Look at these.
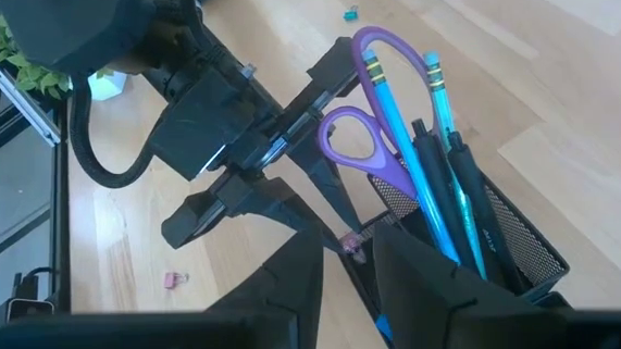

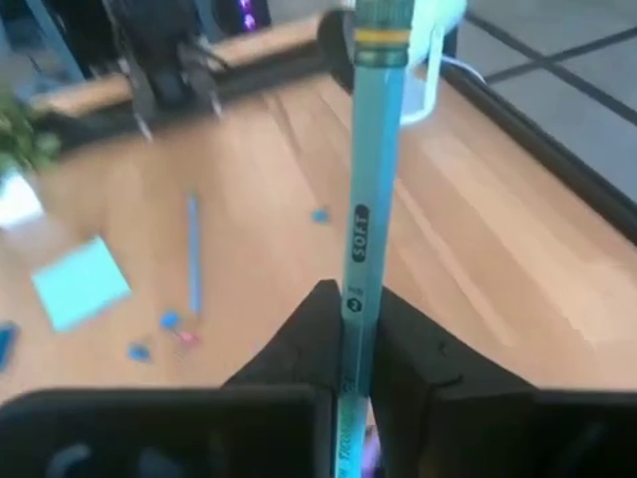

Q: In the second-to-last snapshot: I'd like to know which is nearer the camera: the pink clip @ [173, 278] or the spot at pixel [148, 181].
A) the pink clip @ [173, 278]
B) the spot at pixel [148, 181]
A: A)
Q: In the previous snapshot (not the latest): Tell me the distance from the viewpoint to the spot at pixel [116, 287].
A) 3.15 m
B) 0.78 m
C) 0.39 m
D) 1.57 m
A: C)
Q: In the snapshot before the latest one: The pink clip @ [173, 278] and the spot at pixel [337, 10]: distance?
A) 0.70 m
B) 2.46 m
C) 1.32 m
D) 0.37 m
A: D)
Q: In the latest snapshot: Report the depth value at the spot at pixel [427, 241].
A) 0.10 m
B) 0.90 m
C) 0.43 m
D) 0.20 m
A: C)
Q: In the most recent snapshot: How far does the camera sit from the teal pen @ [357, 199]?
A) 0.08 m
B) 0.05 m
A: A)
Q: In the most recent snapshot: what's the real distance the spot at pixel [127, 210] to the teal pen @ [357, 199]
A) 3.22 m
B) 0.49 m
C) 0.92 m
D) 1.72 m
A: B)
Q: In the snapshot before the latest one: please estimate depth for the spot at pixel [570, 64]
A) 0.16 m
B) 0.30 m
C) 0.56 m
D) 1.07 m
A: B)
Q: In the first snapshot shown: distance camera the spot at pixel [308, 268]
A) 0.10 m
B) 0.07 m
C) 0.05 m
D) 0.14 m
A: B)
